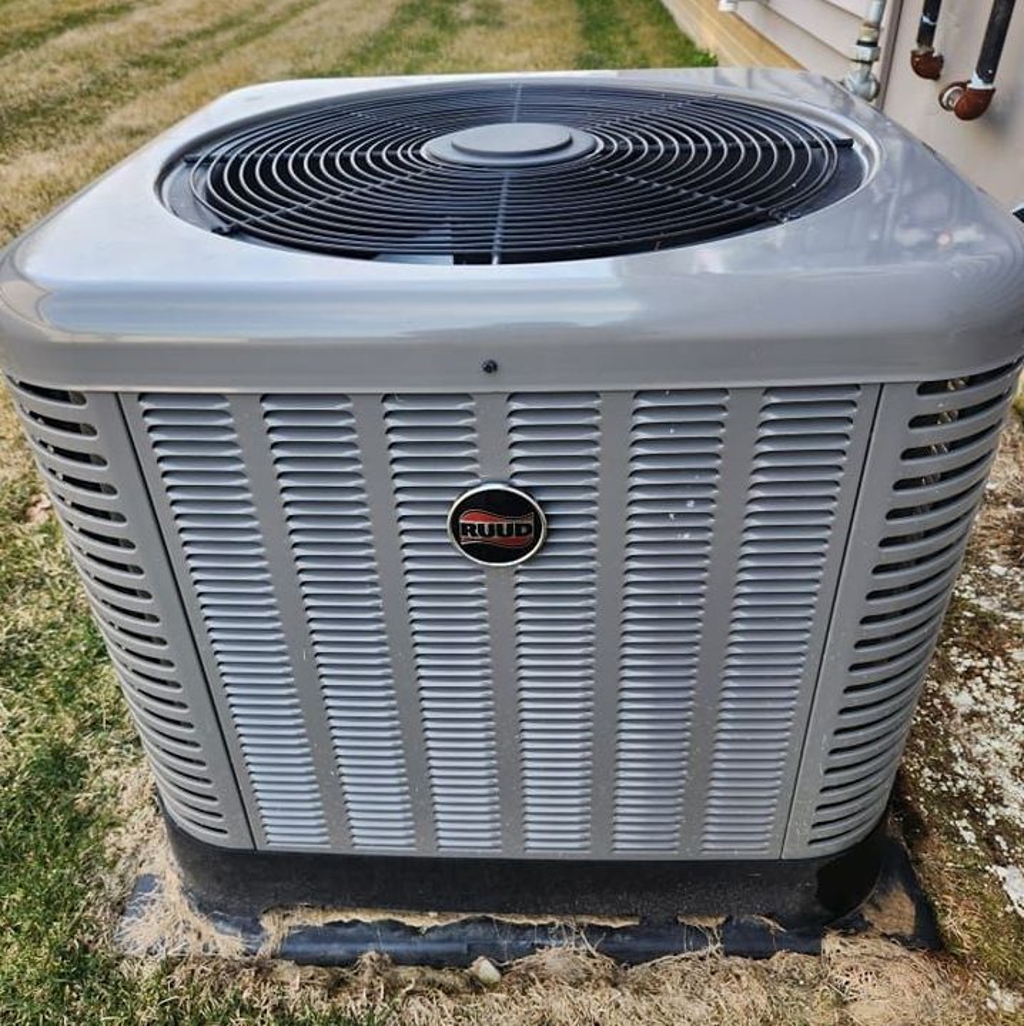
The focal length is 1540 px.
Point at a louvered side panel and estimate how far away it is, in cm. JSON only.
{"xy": [663, 608], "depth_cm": 124.8}
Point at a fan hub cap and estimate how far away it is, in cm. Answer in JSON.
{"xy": [511, 144], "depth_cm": 142.9}
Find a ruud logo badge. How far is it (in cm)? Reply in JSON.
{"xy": [497, 525], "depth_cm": 119.6}
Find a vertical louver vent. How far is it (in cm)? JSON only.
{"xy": [121, 595], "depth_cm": 129.3}
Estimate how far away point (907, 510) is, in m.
1.21
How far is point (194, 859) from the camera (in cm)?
150.9
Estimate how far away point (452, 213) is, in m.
1.30
